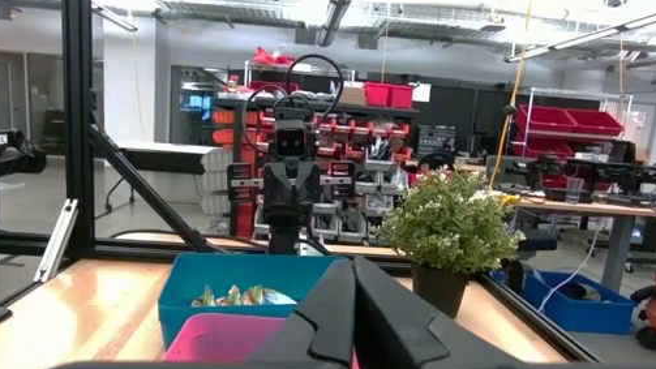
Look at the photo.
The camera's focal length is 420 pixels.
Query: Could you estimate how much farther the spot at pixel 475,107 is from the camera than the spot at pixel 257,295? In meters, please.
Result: 3.80 m
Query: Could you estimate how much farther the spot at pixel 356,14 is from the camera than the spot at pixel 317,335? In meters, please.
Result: 4.62 m
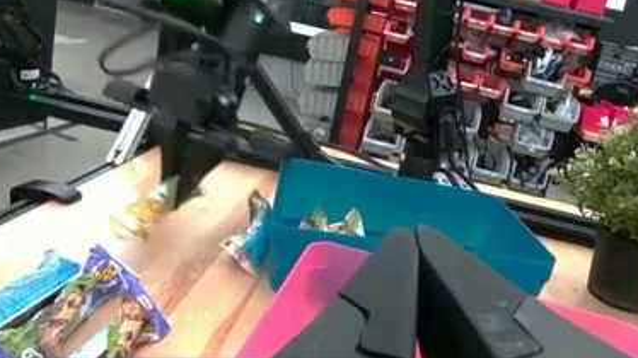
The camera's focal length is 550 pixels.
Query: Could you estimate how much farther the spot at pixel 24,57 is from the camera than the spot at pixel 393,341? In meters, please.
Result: 0.74 m
